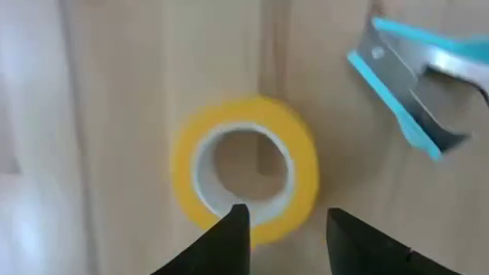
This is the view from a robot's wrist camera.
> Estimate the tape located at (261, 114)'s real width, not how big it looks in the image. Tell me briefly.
Close to 6.4 centimetres.
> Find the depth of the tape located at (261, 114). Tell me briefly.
13.7 centimetres or so.
